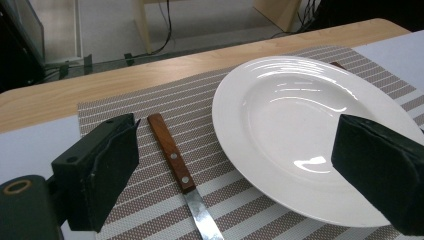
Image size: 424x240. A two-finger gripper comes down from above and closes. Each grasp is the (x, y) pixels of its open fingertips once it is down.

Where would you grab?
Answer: [[154, 162], [188, 148]]

